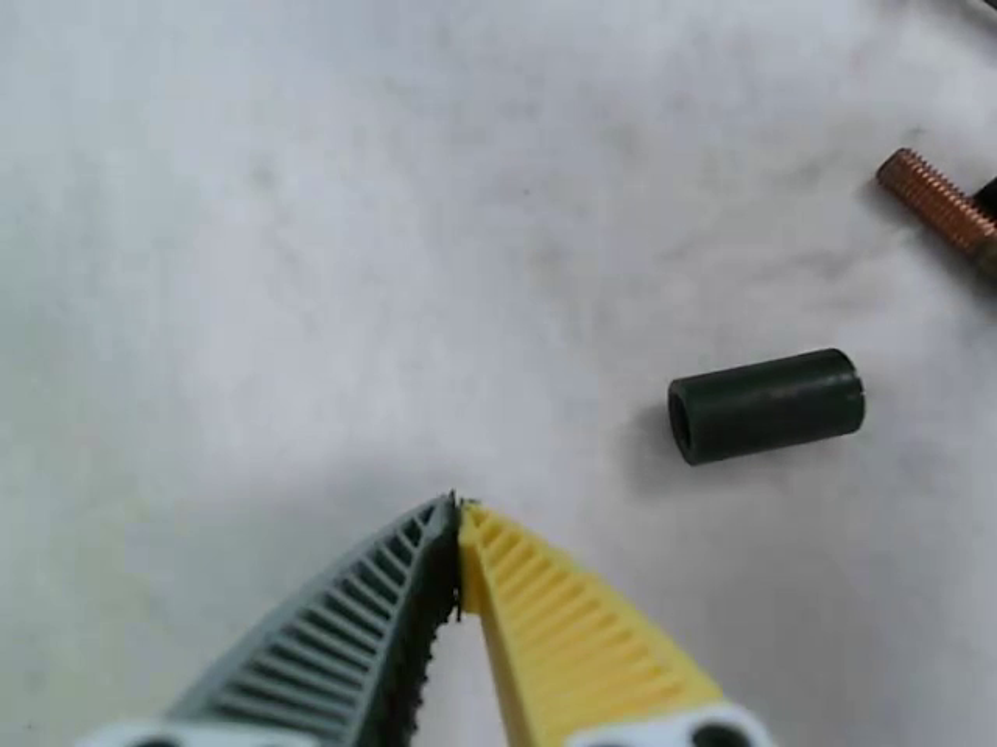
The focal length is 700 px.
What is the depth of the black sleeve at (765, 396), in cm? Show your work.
True span ≈ 1.8 cm
Edge pixels: (758, 362), (776, 449)
Apparent span = √((776 − 758)² + (449 − 362)²) = 89 px
Depth = focal length × true span ÷ apparent span = 700 × 1.8 ÷ 89 = 14.2 cm
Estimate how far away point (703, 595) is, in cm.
14.2
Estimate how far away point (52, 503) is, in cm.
15.3
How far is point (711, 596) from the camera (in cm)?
14.2
